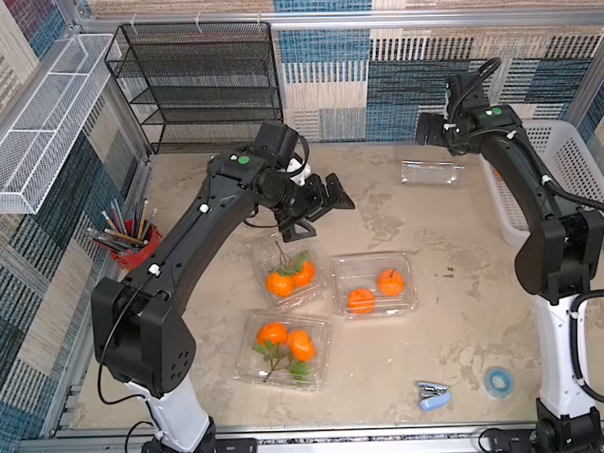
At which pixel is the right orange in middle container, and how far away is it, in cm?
(390, 282), 91.3 cm
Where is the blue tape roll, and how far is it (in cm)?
(498, 383), 83.0 cm
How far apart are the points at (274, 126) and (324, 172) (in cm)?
51.2
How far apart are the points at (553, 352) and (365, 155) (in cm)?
70.2
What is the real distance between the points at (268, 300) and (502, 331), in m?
0.48
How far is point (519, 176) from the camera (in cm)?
64.7
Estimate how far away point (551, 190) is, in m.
0.61
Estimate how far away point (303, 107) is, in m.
1.18
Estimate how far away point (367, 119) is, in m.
1.21
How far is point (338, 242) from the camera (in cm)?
103.1
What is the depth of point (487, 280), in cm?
96.9
